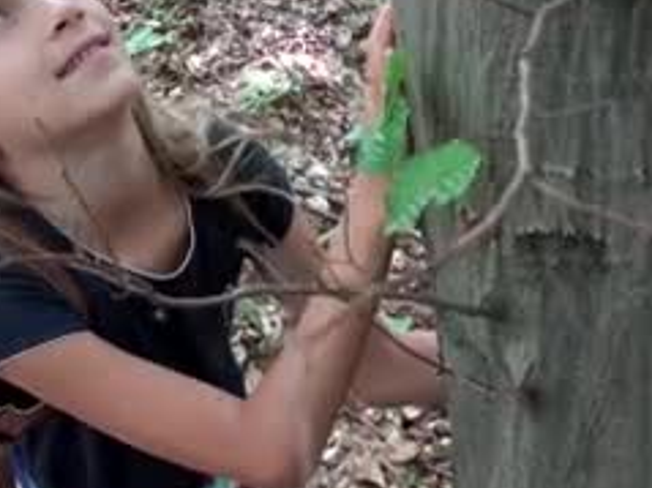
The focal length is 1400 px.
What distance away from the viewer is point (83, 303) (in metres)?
1.70

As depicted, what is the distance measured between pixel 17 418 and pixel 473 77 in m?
0.94

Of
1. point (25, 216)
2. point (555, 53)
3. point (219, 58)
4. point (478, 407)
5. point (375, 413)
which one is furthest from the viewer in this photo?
point (219, 58)

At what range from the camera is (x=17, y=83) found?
1.62m

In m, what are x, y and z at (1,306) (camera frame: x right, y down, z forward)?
(-0.39, 0.07, 1.66)

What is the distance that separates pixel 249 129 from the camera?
1997 mm

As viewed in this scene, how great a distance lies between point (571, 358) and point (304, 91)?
11.1 ft

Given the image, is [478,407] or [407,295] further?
[478,407]

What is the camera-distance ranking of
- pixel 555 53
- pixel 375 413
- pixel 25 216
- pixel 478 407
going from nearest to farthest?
pixel 555 53, pixel 478 407, pixel 25 216, pixel 375 413

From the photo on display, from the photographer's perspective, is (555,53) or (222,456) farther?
(222,456)

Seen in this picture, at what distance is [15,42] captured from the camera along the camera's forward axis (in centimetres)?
163

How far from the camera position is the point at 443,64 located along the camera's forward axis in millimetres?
1200

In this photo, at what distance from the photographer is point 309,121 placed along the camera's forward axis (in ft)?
14.6

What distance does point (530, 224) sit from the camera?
1.20 meters

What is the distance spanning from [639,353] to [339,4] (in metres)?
4.01

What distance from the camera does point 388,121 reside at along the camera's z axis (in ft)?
3.98

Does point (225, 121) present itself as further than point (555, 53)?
Yes

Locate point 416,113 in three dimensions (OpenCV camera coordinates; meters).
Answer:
(0.08, -0.12, 1.25)

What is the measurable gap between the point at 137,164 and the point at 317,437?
52cm

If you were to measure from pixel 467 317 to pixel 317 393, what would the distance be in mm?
190

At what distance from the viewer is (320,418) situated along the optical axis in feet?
4.70

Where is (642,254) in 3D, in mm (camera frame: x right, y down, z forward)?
(263, 10, 1189)

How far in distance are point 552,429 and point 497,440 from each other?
74mm
